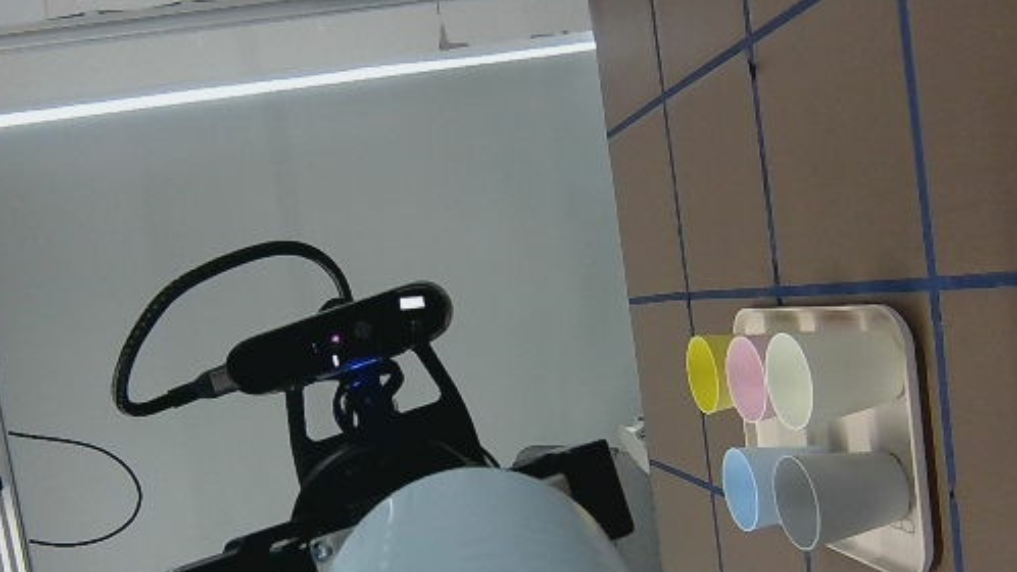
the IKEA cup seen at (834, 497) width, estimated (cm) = 6
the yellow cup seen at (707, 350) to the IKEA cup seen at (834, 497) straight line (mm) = 229
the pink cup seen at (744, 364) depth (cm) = 82
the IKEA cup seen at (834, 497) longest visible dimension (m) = 0.10
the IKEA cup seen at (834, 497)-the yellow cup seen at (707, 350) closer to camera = IKEA cup
